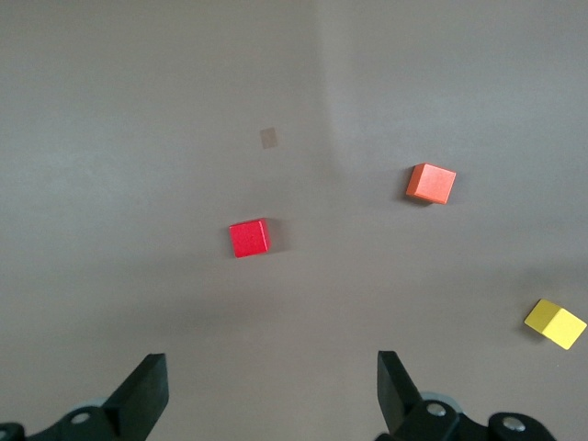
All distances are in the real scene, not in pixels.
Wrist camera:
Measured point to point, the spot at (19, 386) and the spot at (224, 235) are 449 mm apart.
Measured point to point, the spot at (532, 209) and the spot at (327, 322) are 381 mm apart.
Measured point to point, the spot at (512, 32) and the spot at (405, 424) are 641 mm apart.
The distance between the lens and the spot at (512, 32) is 543 mm.
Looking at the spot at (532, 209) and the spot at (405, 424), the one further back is the spot at (532, 209).
